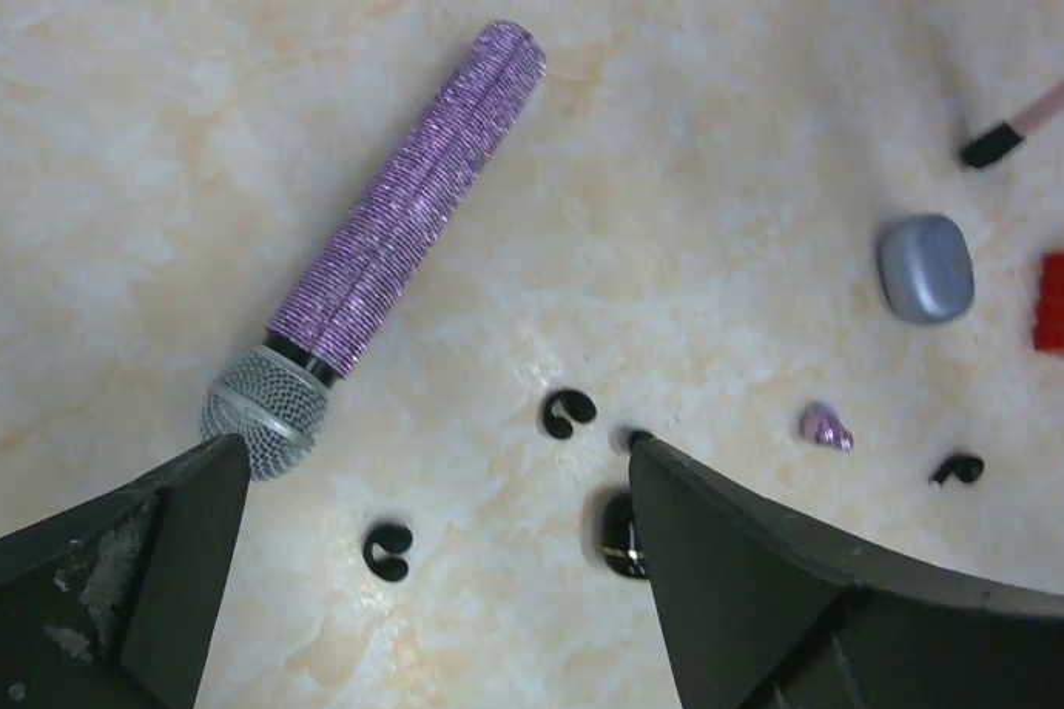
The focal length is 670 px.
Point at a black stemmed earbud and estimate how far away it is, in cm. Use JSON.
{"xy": [387, 535], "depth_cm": 31.0}
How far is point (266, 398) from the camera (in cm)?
26.1
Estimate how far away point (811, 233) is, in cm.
37.9
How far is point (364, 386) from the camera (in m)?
0.32
